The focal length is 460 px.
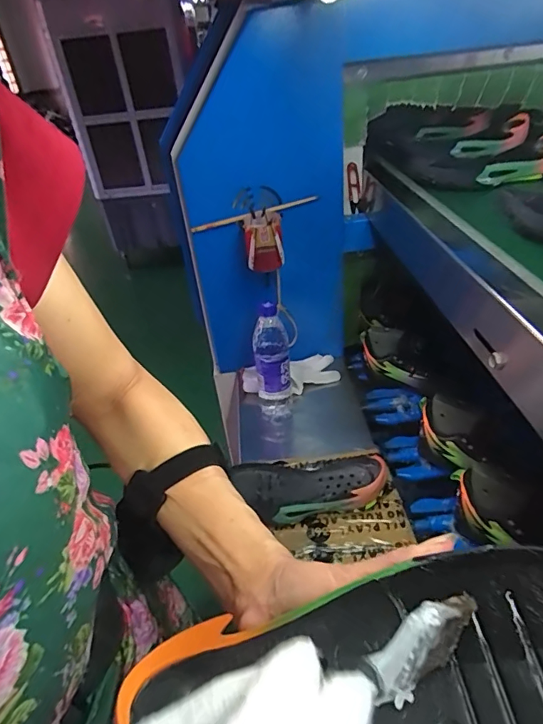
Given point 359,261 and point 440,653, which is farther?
point 359,261

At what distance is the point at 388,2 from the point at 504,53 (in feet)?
0.707

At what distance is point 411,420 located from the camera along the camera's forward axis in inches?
35.41

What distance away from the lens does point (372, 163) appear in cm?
89.2

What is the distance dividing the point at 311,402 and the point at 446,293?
1.416 ft

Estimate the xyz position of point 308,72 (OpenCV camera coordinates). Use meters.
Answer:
(0.062, -0.490, 0.785)

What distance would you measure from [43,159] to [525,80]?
873 mm

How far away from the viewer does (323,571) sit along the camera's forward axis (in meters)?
0.264

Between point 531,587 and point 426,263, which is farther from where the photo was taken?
point 426,263

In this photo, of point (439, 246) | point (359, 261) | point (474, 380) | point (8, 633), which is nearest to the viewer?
point (8, 633)

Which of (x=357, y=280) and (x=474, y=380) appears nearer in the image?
(x=474, y=380)

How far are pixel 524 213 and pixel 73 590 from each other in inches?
22.09

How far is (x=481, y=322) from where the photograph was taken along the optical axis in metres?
0.473

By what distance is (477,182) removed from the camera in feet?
2.253

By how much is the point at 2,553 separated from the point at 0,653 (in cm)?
4.4

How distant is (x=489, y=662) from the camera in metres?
0.196

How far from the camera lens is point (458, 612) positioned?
0.660 ft

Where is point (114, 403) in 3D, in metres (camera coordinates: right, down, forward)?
(-0.129, 0.034, 0.382)

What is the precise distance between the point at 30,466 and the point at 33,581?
0.165ft

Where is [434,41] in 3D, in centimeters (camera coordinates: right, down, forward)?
(25.2, -49.7, 72.0)

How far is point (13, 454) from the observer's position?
0.643 ft

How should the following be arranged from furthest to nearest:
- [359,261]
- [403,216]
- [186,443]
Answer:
[359,261] → [403,216] → [186,443]

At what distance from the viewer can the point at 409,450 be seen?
0.817 metres
